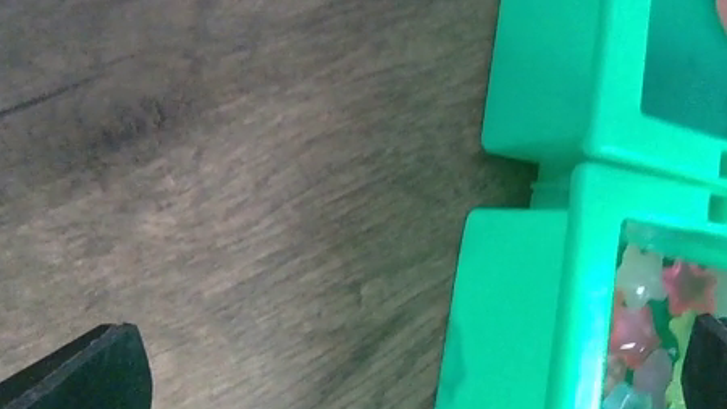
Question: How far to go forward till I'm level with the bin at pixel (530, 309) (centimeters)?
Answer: 4.7 centimetres

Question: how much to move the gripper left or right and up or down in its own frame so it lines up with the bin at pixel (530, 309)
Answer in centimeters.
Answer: right: 2.7 centimetres; down: 3.1 centimetres

